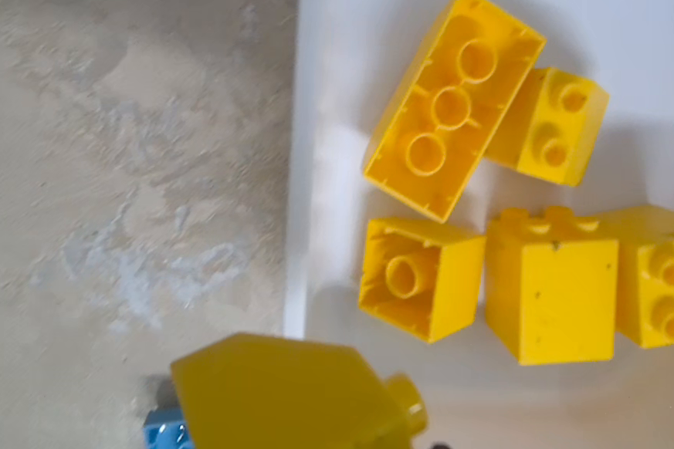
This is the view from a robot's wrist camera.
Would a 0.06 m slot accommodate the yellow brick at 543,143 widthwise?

Yes

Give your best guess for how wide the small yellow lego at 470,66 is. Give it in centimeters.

3.4 cm

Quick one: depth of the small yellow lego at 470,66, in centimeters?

16.6 cm

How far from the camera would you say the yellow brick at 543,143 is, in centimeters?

16.2 cm

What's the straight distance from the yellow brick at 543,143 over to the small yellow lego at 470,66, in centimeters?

3.2 cm

